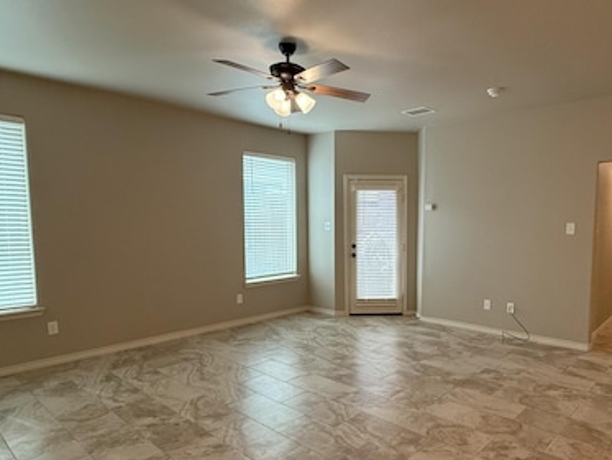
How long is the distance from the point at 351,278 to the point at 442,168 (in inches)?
80.6

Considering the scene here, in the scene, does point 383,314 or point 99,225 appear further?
point 383,314

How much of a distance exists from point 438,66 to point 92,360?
4311 mm

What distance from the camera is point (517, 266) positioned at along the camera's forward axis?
4608 mm

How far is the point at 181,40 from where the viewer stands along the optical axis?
326cm

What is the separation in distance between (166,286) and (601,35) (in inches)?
190

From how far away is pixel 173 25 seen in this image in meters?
3.03

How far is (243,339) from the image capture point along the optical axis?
5075 mm

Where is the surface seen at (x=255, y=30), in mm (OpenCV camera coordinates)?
(-307, -1330, 2999)

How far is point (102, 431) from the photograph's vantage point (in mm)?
2955

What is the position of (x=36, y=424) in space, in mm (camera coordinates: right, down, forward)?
(-1824, 1368, 3121)

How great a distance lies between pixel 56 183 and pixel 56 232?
18.5 inches

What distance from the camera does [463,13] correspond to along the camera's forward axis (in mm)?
2560

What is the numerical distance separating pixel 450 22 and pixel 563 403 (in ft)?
9.45

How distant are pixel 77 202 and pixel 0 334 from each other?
136 centimetres

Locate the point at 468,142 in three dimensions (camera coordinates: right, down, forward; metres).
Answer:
(2.07, -1.09, 5.06)

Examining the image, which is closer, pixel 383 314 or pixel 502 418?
pixel 502 418

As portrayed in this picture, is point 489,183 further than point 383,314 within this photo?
No

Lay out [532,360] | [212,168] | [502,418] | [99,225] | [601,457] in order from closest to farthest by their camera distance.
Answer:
[601,457], [502,418], [532,360], [99,225], [212,168]

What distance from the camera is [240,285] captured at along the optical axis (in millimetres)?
5822

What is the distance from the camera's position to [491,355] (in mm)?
4018

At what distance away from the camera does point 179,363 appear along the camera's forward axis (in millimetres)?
4254

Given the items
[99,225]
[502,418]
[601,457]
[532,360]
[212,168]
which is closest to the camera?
[601,457]
